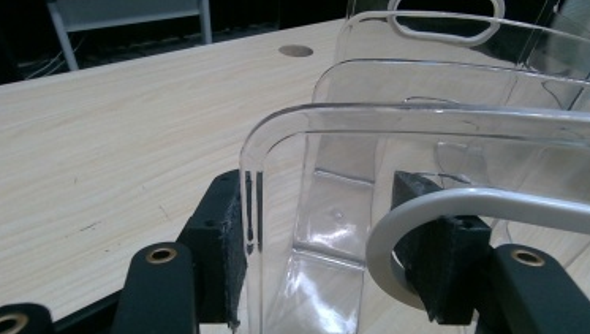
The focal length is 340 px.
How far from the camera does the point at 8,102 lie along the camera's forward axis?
33.8cm

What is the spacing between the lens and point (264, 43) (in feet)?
1.671

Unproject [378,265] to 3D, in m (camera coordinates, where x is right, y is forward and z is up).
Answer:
(0.022, 0.090, -0.026)

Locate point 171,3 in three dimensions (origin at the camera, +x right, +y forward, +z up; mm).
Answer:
(-667, 1853, 880)

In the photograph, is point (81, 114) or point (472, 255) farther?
point (81, 114)

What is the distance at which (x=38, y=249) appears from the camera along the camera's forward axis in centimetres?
20.5

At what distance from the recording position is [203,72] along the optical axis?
16.46 inches

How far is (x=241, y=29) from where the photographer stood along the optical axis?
7.772ft

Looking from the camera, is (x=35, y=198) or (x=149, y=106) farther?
(x=149, y=106)

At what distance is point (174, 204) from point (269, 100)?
17.2 centimetres

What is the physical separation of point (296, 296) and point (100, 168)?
18.7 centimetres

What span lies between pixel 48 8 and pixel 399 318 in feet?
6.488

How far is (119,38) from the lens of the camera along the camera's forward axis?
207.5 cm

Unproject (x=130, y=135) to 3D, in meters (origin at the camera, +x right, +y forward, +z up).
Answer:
(-0.147, 0.306, 0.028)

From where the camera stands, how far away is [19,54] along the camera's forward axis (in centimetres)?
176.7

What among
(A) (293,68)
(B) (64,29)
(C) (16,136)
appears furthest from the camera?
(B) (64,29)

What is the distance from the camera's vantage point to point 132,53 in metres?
2.076

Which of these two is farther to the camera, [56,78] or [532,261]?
[56,78]

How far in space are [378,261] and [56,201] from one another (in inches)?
9.44

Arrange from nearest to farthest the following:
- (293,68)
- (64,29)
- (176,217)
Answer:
(176,217) < (293,68) < (64,29)

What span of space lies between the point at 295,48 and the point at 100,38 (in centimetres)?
198.0

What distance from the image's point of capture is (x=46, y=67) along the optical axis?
1.803 meters
